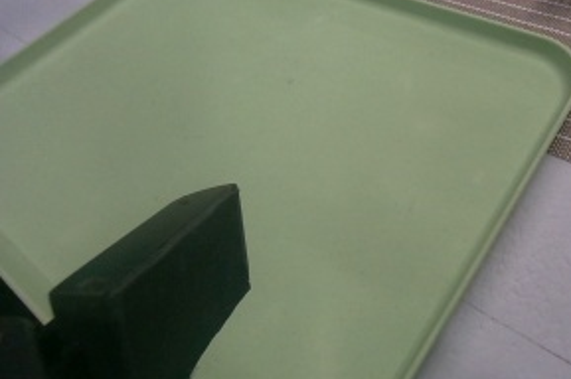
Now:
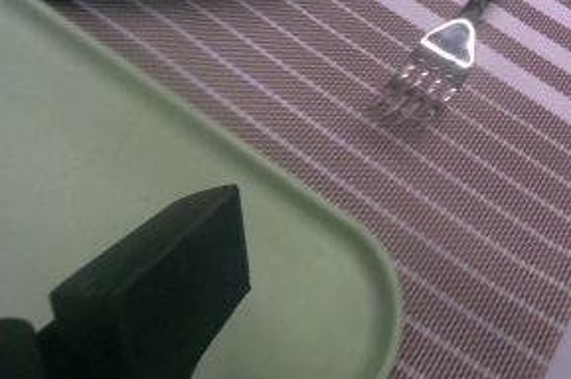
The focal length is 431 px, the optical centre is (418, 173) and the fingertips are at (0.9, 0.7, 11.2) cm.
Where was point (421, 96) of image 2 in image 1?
out of view
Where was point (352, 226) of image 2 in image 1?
[542, 42]
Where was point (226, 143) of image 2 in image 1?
[460, 19]
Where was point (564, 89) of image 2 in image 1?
out of view
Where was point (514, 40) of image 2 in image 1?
out of view
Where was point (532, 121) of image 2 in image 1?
out of view
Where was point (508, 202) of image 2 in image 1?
out of view
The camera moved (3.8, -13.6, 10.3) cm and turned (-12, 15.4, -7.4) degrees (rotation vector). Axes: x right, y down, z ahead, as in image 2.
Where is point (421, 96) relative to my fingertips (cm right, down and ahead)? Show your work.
Match in image 1: out of view, so can't triangulate
Depth by eye ≈ 16.7 cm
Right of the camera = (x − centre x) × depth / focal length = (421 − 418) × 16.7 / 431 = 0.1 cm
Down from the camera = (y − centre y) × depth / focal length = (96 − 173) × 16.7 / 431 = -3.0 cm
From the fingertips = (right, down, depth) − fingertips = (0.1, -3.0, 16.7) − (0.9, 0.7, 11.2) = (-0.8, -3.7, 5.5) cm
If I closed now, would that point be between the fingertips? no
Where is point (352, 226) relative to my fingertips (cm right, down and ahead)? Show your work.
Match in image 1: (542, 42)
Lens distortion: small
With the camera's turn undone = (542, 42) rotated by (12, -15.4, 7.4) degrees = (450, -45)
Shift in y = -45 − 226 = -271 px
Pixels from centre = -45 − 173 = -218 px
Depth = (focal length × move down − pixels from centre × move ahead) / shift = (431 × (-13.6) − (-218) × 10.3) / (-271) = (-5861.6 − (-2245.4)) / (-271) = -3616.2 / (-271) = 13.3 cm
Right of the camera = (x − centre x) × depth / focal length = (352 − 418) × 13.3 / 431 = -2.0 cm
Down from the camera = (y − centre y) × depth / focal length = (226 − 173) × 13.3 / 431 = 1.6 cm
From the fingertips = (right, down, depth) − fingertips = (-2.0, 1.6, 13.3) − (0.9, 0.7, 11.2) = (-2.9, 0.9, 2.1) cm
If I closed now, would that point be between the fingertips? no
